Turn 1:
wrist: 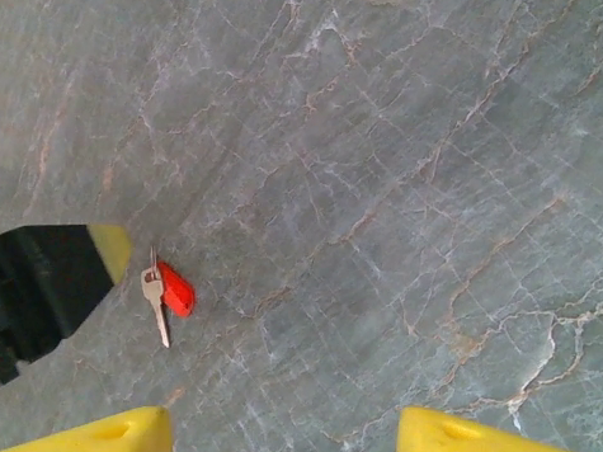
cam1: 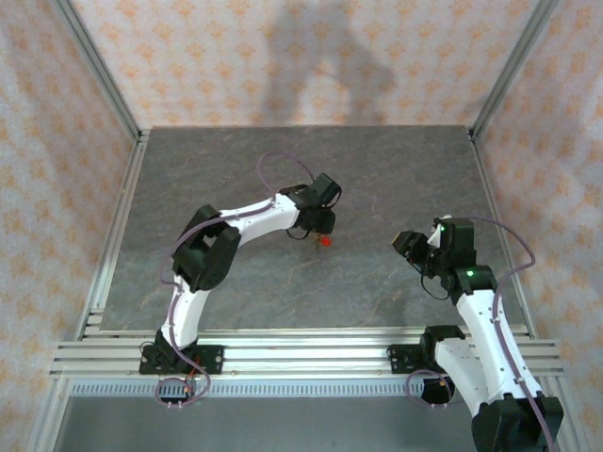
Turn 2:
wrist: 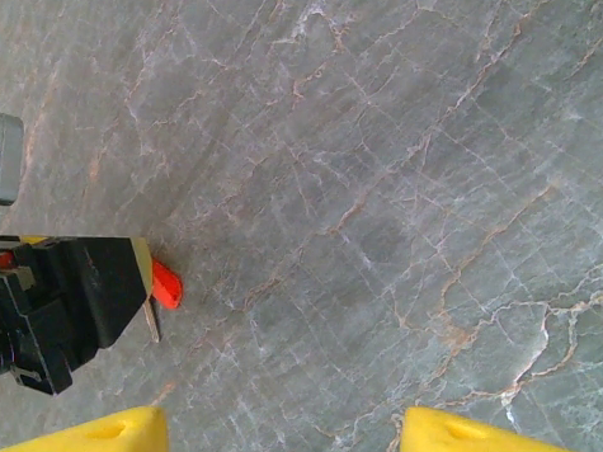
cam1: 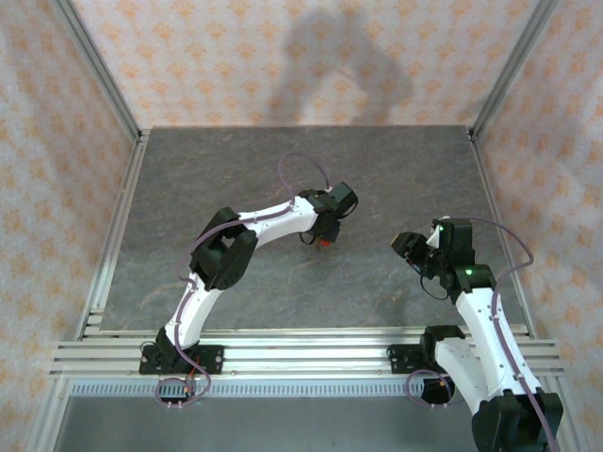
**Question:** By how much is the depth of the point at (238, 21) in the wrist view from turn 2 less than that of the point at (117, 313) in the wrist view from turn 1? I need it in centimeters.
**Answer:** 8.2 cm

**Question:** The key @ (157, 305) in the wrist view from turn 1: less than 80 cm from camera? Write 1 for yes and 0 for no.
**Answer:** 1

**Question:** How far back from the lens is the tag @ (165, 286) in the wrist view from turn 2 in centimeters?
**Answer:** Around 30.0 cm

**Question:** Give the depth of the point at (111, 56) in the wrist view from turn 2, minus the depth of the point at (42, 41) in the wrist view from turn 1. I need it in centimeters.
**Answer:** -9.7 cm

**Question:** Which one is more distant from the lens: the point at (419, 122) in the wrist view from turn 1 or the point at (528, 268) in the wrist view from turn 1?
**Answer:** The point at (419, 122) in the wrist view from turn 1

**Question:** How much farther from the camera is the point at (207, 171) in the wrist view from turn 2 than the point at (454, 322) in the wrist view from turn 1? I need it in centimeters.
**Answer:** 8.3 cm

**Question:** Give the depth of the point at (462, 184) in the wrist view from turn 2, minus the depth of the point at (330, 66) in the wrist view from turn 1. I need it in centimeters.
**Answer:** -5.1 cm

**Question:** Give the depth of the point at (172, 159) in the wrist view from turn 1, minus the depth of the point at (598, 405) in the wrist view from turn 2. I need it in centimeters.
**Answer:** 15.6 cm

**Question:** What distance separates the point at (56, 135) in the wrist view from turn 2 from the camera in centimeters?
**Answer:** Around 39.9 cm

